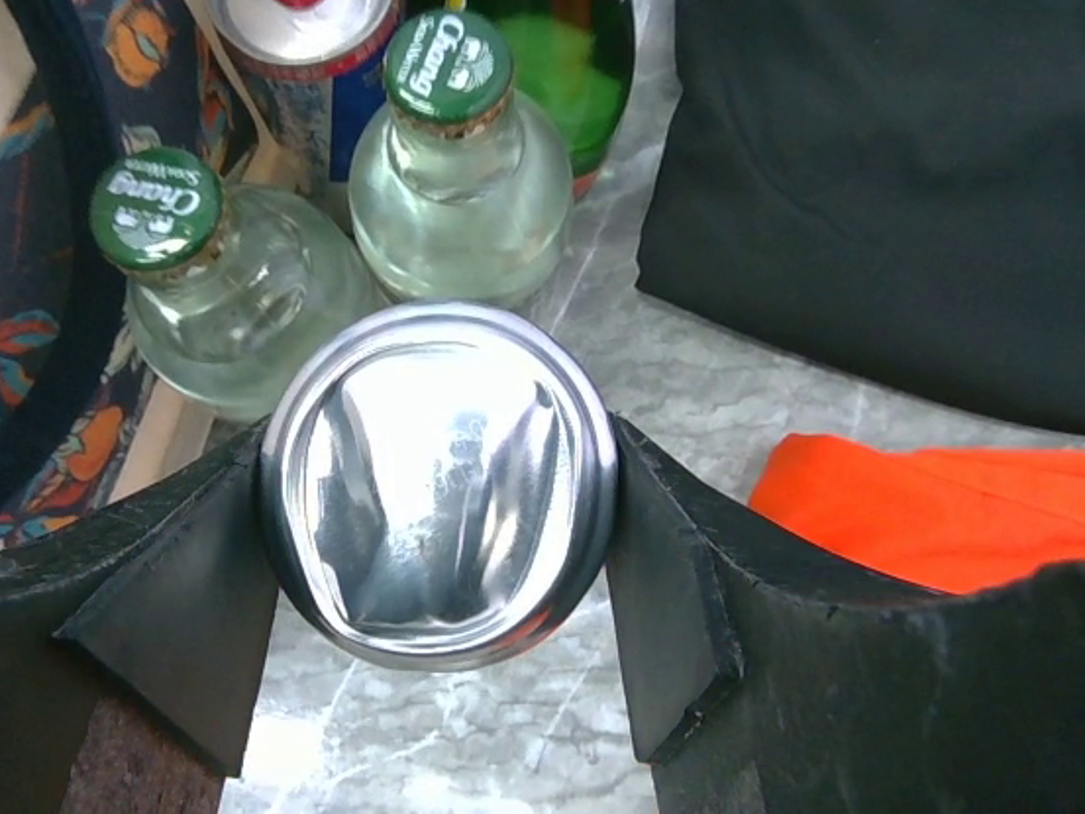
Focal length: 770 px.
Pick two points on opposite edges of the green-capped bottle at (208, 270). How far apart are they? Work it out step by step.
Physical size ≈ 5.5 cm
Endpoints: (135, 342), (288, 195)
Size in the image = √((288 − 135)² + (342 − 195)²) = 212 px
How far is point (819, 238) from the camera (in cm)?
29.4
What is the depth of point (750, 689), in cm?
6.7
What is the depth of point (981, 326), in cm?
28.9
